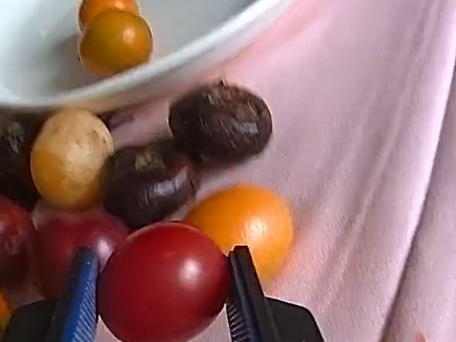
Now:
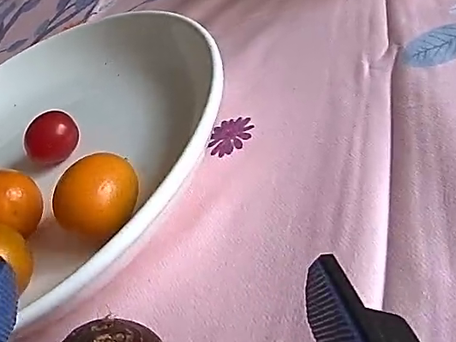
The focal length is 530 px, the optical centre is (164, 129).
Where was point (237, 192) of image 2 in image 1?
[335, 11]
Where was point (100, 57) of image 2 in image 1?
out of view
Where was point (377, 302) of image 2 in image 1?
[443, 96]
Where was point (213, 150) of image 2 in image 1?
out of view
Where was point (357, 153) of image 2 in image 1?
out of view
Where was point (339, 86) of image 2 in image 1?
out of view
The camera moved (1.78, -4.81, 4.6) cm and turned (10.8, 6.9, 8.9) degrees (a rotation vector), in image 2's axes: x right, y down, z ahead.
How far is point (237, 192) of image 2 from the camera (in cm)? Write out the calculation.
Same point in image 1: (335, 11)
Lens distortion: too large to triangulate
Depth: about 22.9 cm
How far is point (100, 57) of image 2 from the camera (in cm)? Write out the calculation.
Same point in image 1: out of view, so can't triangulate
Depth: about 36.2 cm
